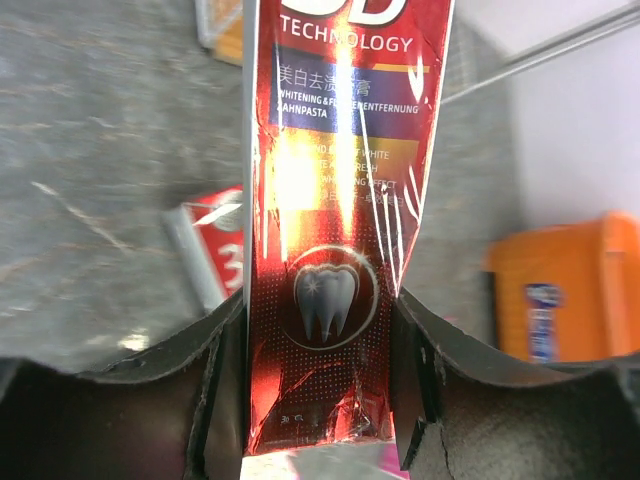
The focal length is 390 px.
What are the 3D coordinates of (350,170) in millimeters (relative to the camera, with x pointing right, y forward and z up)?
(7, 106, 19)

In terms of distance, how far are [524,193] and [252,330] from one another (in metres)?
0.79

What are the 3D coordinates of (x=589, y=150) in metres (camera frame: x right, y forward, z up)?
(0.479, 0.704, 0.165)

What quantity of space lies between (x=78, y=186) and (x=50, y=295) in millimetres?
69

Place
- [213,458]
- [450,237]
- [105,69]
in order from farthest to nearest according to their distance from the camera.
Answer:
[450,237] > [105,69] > [213,458]

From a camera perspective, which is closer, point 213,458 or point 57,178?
point 213,458

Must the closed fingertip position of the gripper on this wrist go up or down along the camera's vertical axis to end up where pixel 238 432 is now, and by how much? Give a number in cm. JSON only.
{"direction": "down", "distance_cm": 3.2}

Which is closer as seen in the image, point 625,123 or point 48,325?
point 48,325

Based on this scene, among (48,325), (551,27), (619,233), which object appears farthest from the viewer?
(551,27)

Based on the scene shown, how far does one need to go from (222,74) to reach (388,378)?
0.962 feet

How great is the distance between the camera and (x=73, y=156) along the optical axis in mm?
244

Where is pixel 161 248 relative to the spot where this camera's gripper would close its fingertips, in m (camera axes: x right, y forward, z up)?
(-0.114, 0.126, 0.014)

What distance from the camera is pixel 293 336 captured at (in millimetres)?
111

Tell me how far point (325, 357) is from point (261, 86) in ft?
0.25

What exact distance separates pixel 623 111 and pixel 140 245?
79.2 cm

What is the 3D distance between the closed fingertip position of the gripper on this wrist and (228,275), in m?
0.13

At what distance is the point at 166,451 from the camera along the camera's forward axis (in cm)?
6.2

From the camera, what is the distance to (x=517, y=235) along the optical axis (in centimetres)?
59.5

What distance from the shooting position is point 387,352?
117 mm

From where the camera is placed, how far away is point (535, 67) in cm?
77.0

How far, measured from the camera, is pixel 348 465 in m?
0.37

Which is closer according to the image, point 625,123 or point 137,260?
point 137,260

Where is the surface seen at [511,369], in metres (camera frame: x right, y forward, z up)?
(0.032, 0.067, -0.022)

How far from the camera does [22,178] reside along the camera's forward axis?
0.23 m

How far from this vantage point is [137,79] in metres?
0.28

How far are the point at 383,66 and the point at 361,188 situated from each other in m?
0.03

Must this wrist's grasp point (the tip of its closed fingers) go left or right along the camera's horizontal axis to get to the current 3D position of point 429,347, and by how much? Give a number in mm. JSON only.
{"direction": "right", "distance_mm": 24}
